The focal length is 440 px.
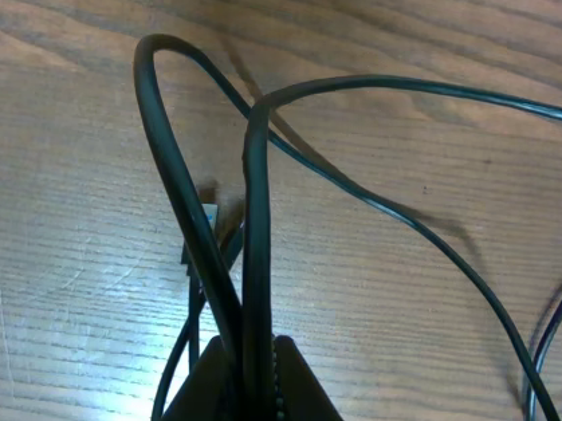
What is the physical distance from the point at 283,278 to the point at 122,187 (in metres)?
0.094

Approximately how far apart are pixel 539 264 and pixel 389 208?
98 mm

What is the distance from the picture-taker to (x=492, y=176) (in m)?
0.245

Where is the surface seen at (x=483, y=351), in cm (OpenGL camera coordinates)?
(11.6, -8.1, -25.8)

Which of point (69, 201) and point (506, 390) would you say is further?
point (506, 390)

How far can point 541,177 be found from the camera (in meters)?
0.250

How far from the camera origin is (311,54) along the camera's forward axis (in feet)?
0.715

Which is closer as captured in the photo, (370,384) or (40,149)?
(40,149)

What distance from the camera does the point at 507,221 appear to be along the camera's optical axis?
0.820ft

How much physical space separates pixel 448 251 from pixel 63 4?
231 mm

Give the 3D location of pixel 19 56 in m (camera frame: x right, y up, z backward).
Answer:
(-0.121, 0.071, -0.193)

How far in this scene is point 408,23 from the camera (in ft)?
0.739

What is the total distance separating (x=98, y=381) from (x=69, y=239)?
76mm

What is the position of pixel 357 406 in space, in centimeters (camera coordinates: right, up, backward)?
(4.2, -11.0, -24.7)

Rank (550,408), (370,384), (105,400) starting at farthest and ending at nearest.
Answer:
(550,408)
(370,384)
(105,400)

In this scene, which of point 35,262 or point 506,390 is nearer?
point 35,262

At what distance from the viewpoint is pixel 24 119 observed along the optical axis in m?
0.196

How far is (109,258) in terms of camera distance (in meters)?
0.212

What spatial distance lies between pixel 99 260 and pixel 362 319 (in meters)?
0.142

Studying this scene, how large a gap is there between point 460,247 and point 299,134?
0.110 meters

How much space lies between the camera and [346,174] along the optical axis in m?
0.229

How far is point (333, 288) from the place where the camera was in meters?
0.236

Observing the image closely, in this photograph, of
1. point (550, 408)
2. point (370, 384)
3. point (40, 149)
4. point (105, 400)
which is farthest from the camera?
point (550, 408)
